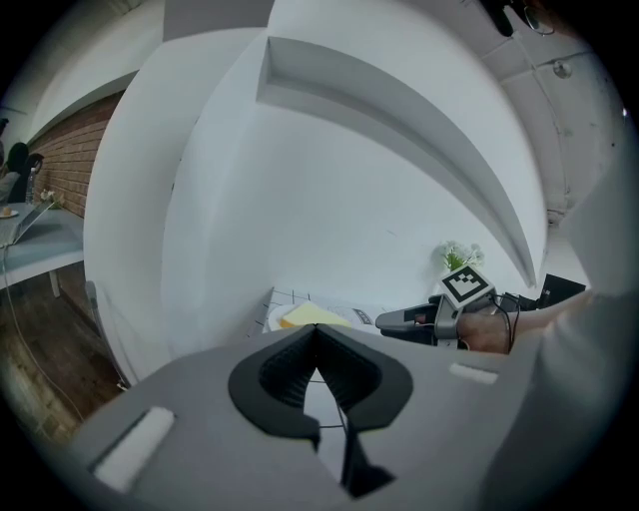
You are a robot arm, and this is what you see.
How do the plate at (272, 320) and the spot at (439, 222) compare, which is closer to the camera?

The plate at (272, 320), it seems.

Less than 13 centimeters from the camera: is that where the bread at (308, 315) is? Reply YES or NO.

NO

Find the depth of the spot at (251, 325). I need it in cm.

Somewhere near 48.2 centimeters.

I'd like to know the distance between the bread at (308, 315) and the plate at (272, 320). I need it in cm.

Approximately 7.9 centimeters.

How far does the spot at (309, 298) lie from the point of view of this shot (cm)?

45.7 centimeters or so.

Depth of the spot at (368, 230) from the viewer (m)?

The camera is 0.497 meters from the spot at (368, 230).

